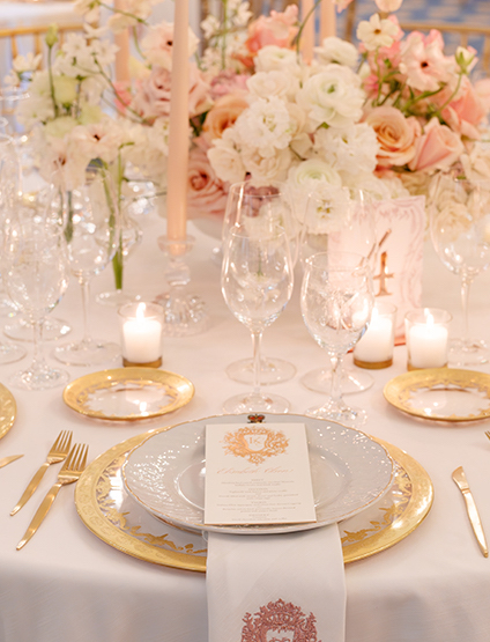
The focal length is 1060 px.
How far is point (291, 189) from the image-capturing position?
149 centimetres

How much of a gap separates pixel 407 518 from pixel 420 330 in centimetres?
41

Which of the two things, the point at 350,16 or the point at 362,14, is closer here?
the point at 350,16

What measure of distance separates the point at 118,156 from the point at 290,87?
0.98 ft

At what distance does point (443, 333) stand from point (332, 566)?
1.73 feet

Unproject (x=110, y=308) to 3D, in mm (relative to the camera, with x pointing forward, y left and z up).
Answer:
(1712, 218, 21)

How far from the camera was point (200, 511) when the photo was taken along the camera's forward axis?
109 centimetres

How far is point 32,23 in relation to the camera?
3926 millimetres

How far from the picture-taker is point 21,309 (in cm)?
147

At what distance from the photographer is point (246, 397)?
140 cm

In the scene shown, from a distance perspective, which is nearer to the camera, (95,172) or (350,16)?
(95,172)

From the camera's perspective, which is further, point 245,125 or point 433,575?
point 245,125

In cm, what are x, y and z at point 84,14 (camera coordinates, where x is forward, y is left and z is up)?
(171, 26, 50)

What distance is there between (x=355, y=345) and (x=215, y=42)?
2.03 feet

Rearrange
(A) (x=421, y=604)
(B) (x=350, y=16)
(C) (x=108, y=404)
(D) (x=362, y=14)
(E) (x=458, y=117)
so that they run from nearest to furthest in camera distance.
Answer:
(A) (x=421, y=604)
(C) (x=108, y=404)
(E) (x=458, y=117)
(B) (x=350, y=16)
(D) (x=362, y=14)

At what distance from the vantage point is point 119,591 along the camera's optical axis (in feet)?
3.44

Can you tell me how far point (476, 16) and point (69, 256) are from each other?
7.35 metres

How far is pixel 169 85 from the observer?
168cm

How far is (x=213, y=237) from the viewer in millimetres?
1851

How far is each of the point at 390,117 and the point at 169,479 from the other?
2.33 ft

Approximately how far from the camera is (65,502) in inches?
46.5

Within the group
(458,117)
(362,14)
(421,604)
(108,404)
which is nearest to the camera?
(421,604)

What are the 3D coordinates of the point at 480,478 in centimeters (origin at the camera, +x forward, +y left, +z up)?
(122, -27, -18)
